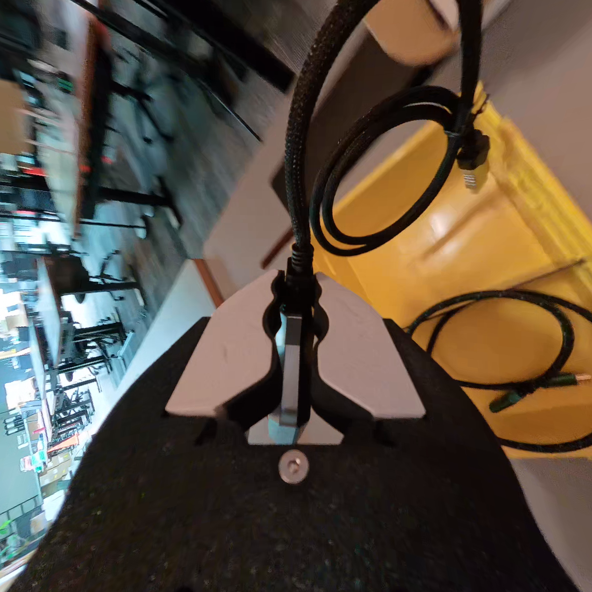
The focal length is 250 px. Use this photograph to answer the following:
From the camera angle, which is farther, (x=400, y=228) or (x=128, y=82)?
(x=128, y=82)

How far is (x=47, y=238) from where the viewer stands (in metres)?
3.96

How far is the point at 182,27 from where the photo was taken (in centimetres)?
159.7

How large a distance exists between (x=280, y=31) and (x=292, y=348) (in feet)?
5.46

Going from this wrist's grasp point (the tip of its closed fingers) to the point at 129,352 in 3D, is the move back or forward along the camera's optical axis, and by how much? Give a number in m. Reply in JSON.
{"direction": "forward", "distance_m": 3.309}

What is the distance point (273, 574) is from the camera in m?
0.04

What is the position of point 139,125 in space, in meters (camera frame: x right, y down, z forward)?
(-1.387, -1.515, 2.201)

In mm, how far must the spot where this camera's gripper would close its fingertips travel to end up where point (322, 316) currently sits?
51

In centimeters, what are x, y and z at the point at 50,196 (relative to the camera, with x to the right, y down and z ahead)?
(-304.8, -123.6, 307.9)

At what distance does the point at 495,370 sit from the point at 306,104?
0.33 m

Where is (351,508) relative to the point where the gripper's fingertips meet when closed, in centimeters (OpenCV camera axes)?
(1.0, 4.8, -9.9)

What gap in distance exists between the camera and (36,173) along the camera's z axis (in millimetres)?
2550

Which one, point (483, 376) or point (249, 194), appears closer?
point (483, 376)

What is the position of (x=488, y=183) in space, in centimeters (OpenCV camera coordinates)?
(20.0, -11.7, 25.8)

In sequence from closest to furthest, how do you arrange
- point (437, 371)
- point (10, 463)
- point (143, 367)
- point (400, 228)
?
1. point (437, 371)
2. point (400, 228)
3. point (143, 367)
4. point (10, 463)

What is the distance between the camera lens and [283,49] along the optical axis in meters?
1.19

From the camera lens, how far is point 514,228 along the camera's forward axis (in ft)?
0.82

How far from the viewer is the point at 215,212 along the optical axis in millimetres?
1768

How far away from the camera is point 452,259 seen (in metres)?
0.29

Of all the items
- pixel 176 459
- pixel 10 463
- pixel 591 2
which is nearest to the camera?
pixel 176 459

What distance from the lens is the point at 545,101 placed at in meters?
0.23

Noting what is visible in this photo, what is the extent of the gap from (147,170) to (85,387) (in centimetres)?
433.9

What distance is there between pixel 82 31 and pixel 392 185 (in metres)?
1.40

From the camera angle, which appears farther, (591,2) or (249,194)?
(249,194)

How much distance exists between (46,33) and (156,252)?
154.1cm

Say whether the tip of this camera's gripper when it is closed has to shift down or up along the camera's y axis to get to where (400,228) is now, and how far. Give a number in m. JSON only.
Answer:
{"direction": "up", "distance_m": 0.028}

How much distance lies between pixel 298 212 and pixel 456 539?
99 mm
